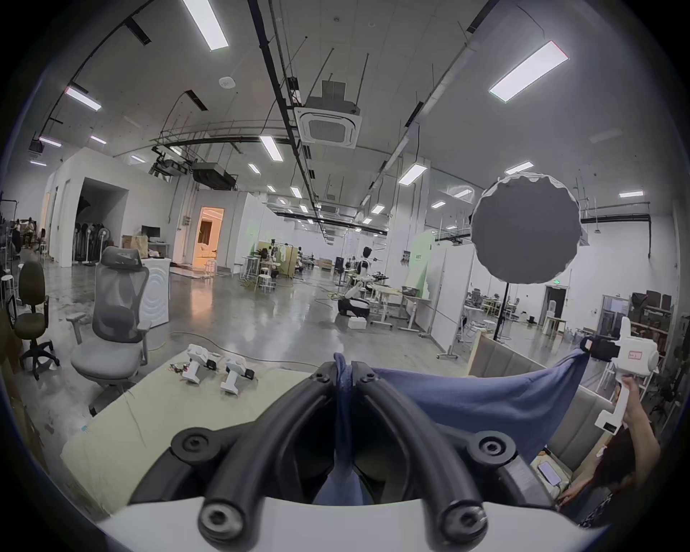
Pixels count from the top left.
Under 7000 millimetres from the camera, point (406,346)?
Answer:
Yes
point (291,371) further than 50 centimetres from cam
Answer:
Yes
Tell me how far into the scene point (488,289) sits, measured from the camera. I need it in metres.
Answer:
8.359
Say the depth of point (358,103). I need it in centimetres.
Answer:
399.1
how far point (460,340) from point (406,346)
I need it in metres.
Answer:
1.496
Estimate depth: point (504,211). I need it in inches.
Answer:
37.6
